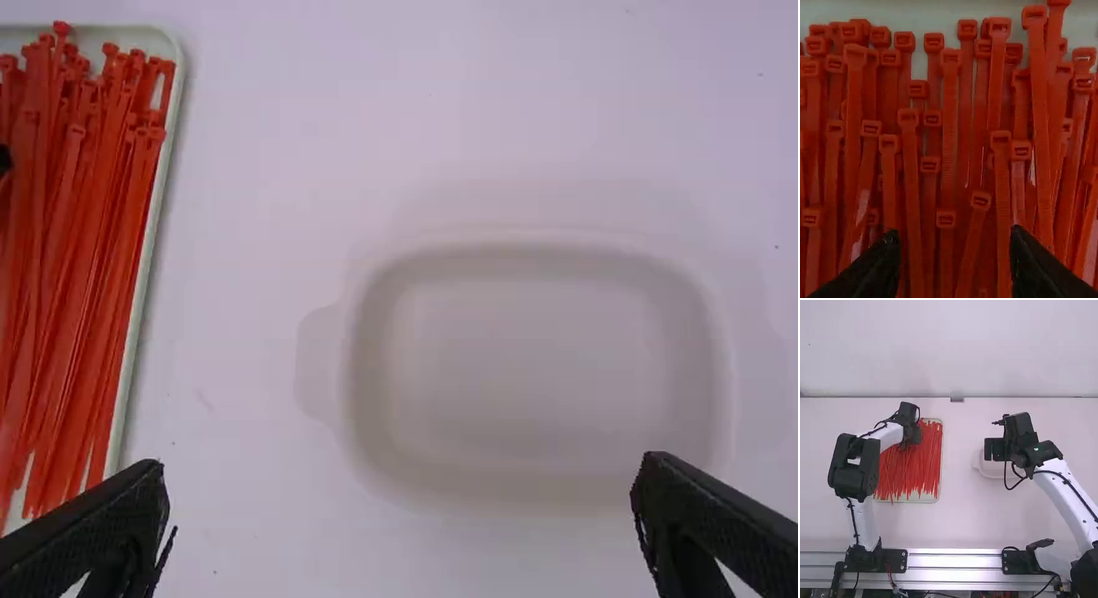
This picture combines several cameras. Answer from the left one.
From the wrist camera view, is the dish @ <538, 375> on the gripper's left side? Answer in JSON. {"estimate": false}
From the fingertips, how far forward (along the gripper axis) is the dish @ <538, 375>, in inches? Answer in JSON. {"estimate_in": 6.5}
